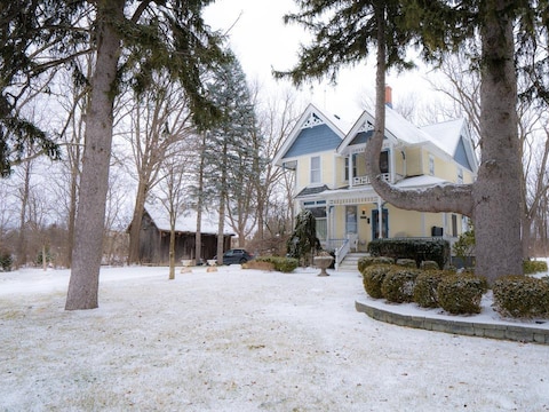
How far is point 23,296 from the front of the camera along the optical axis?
999 centimetres

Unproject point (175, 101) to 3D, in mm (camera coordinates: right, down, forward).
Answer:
(-6720, -7227, 25251)

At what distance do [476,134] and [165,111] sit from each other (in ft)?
66.5

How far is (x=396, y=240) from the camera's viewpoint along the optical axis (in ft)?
50.1

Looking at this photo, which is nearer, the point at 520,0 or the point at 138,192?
the point at 520,0

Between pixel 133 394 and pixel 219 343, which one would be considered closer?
pixel 133 394

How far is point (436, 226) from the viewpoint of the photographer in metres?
17.5

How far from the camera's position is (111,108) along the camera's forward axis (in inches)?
325

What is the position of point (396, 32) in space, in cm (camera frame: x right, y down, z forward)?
(317, -448, 893)

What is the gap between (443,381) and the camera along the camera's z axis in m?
3.54

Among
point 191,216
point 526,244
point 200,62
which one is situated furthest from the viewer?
point 191,216

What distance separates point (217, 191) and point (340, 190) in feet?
27.9

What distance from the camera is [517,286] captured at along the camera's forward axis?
5271mm

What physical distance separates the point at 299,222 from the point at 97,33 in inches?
470

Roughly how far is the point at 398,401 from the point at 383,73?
7.70 m

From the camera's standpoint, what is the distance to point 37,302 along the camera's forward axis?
8964mm

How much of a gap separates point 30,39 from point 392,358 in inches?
392

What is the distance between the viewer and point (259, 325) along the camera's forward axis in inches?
242

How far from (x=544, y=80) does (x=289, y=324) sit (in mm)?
8769

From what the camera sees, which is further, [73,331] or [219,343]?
[73,331]

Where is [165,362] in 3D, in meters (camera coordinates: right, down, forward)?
(-1.29, 1.88, 4.41)

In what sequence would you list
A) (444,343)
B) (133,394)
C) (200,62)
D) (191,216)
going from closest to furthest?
(133,394), (444,343), (200,62), (191,216)

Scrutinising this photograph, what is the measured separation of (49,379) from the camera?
13.1ft
